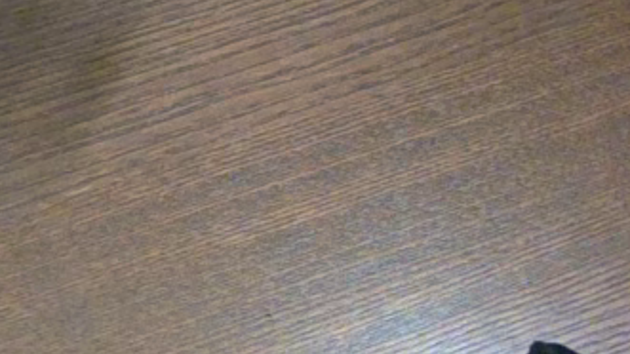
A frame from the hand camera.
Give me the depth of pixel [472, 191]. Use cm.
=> 23.5 cm
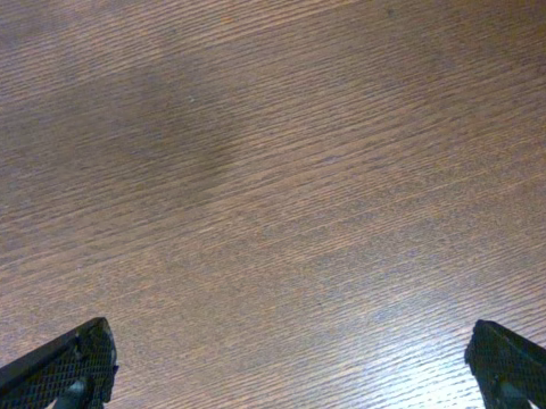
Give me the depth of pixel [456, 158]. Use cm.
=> 22.2 cm
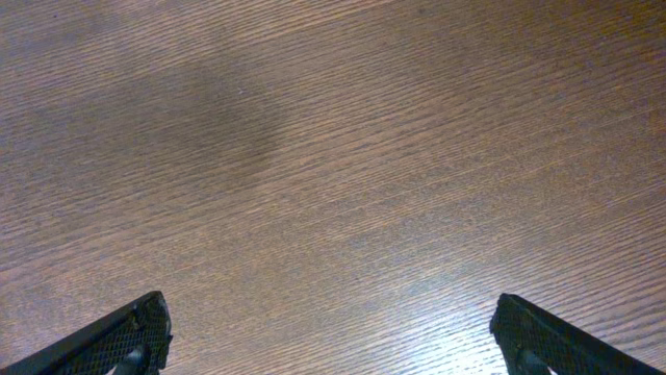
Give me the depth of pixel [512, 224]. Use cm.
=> 22.4 cm
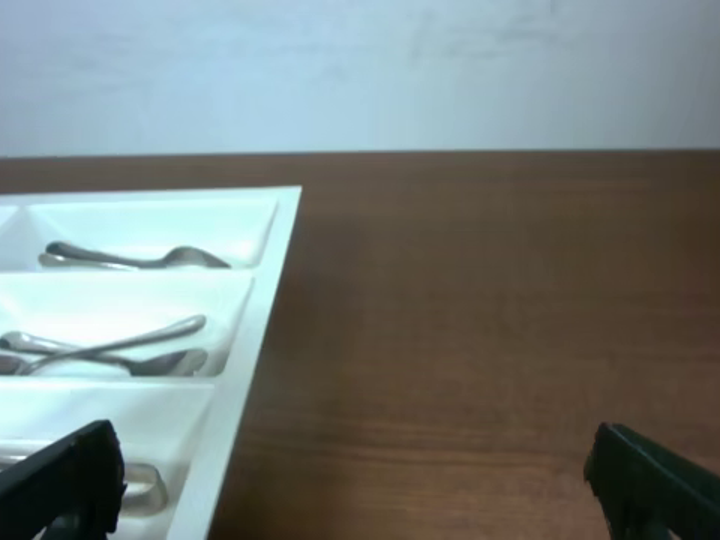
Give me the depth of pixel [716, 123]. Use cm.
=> 55.9 cm
